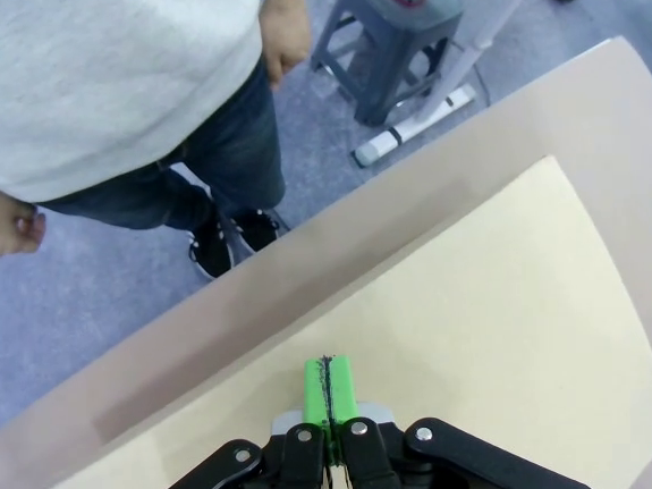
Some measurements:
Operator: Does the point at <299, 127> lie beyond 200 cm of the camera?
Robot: no
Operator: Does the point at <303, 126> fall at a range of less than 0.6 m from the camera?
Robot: no
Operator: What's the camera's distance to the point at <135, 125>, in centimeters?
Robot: 29.9 cm.
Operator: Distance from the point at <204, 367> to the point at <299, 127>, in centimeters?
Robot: Roughly 109.6 cm.
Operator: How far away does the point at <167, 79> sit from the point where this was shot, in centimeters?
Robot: Close to 28.5 cm.
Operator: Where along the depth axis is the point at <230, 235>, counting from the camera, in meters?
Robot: I'd say 1.135 m.
